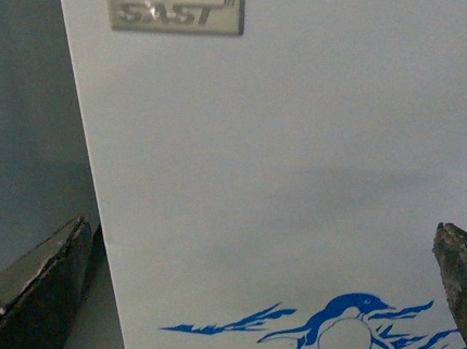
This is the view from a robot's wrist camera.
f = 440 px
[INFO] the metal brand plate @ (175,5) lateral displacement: Left by 3 cm
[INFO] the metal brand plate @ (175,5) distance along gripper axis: 15 cm
